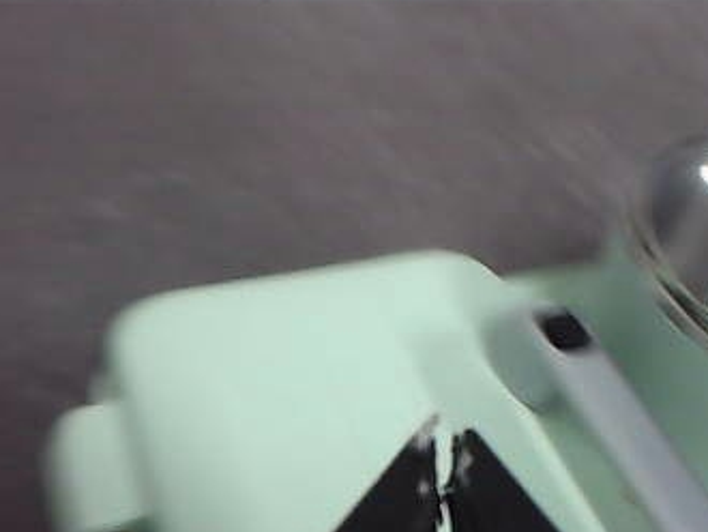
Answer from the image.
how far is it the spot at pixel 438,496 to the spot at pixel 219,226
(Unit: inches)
About 17.5 in
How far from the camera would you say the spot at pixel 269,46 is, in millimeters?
About 686 mm
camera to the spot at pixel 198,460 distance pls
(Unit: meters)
About 0.329 m
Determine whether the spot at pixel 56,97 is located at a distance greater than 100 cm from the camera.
No
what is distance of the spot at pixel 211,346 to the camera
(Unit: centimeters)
About 36.3 cm
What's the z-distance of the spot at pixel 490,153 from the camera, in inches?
About 25.3 in
